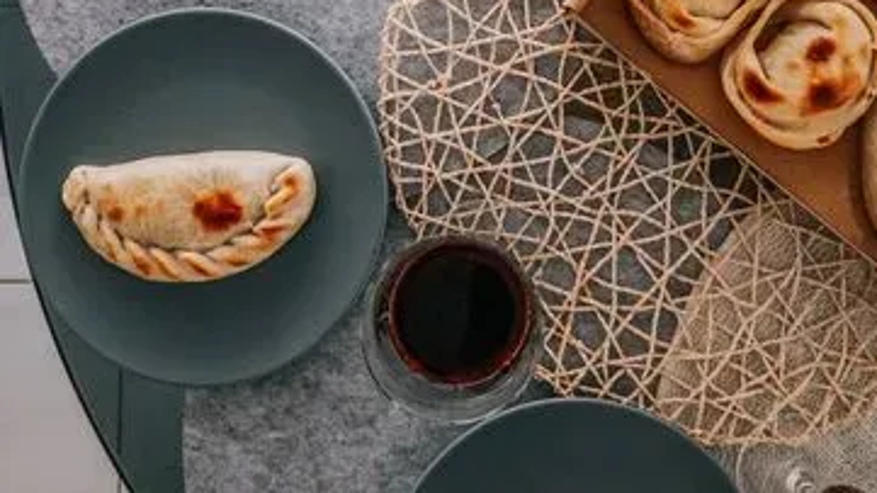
the dark teal plate at [205, 112] broader than 2ft
Reply YES or NO.
Answer:
NO
Estimate the distance between the camera and the round woven placemat at [618, 149].
Answer:
roughly 4.3ft
Measure the dark teal plate at [205, 112] to the round woven placemat at [618, 149], straight line.
Answer:
roughly 0.7ft
